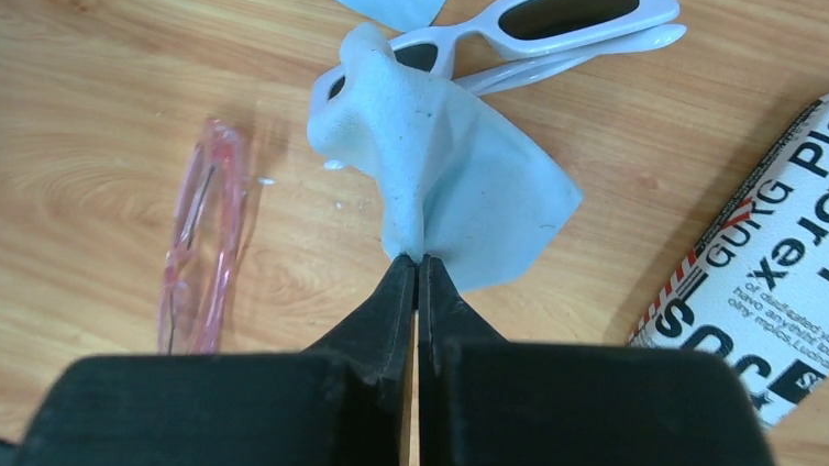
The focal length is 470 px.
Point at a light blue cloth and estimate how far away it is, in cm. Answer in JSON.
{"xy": [449, 172], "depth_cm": 13.9}
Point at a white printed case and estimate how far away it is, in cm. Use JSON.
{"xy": [789, 270], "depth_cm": 17.1}
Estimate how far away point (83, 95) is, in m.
0.23
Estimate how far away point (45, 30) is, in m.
0.23
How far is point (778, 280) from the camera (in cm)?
17.2
